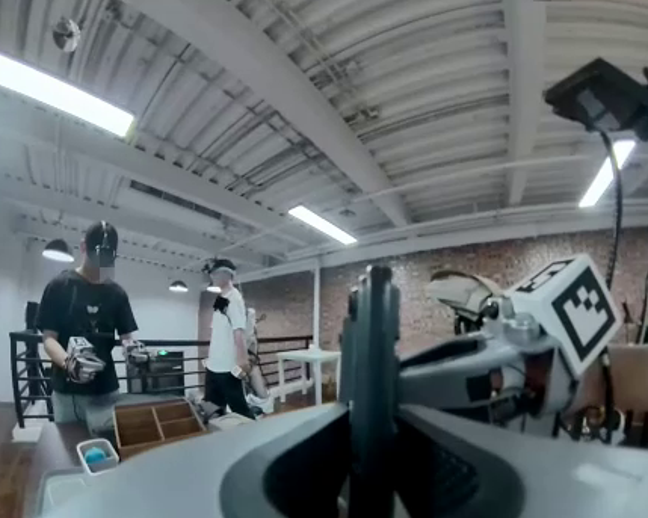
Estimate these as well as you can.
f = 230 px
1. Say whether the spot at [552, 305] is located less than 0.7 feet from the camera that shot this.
Yes.
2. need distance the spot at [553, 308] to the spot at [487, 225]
12.7 feet.
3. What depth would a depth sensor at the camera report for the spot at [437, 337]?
10.2 feet.
